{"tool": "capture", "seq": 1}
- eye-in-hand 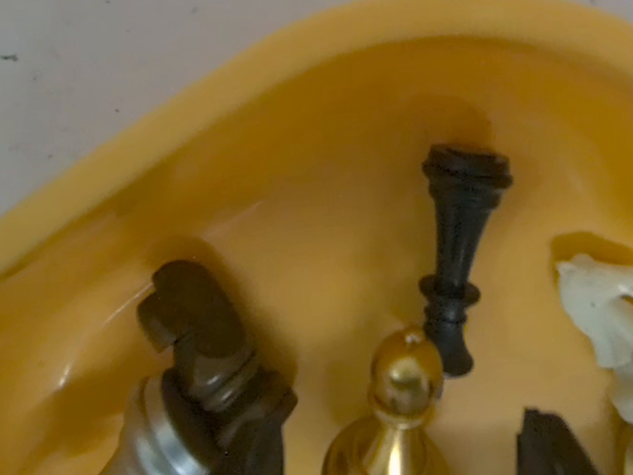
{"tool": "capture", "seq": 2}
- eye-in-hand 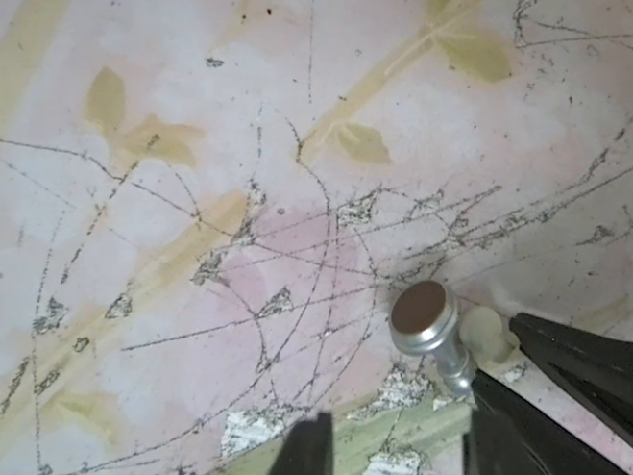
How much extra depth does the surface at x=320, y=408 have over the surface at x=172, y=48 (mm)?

36

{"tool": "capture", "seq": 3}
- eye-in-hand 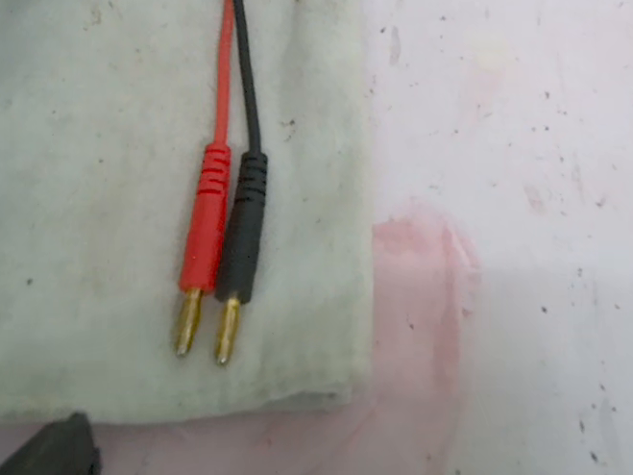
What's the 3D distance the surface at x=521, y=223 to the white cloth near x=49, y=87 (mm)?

116

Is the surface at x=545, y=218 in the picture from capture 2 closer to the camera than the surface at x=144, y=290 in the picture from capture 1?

no

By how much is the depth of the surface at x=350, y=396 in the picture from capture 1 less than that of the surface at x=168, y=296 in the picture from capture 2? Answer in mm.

73

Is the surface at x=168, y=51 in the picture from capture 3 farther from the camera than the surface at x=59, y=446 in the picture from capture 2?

no

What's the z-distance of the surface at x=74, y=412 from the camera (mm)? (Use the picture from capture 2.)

229

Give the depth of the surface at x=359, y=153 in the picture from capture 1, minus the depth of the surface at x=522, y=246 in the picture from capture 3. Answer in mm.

-23

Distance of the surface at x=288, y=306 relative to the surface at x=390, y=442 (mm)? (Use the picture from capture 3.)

34

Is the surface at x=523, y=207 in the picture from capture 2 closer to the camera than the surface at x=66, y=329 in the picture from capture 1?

no

